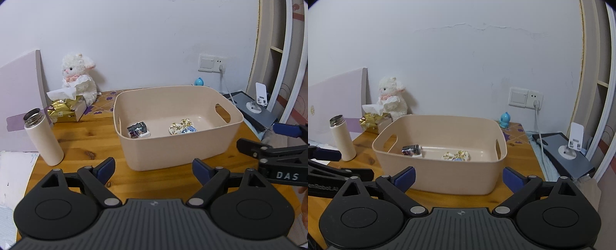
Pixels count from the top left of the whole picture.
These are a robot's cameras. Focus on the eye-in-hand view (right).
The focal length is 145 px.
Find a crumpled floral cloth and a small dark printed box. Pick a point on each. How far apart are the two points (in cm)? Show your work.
Crumpled floral cloth: at (456, 156), depth ≈ 41.7 cm
Small dark printed box: at (412, 150), depth ≈ 40.9 cm
Offset across the image ≈ 13.2 cm
Depth offset = 41.7 - 40.9 = 0.8 cm
Distance = √(offset across the image² + depth offset²) = √(13.2² + 0.8²) = 13.2 cm
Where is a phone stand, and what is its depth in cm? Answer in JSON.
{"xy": [572, 143], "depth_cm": 45.2}
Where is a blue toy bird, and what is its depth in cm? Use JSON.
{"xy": [504, 120], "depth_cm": 62.5}
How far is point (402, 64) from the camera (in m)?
0.634
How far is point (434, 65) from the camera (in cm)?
62.3
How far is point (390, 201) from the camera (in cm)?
6.6
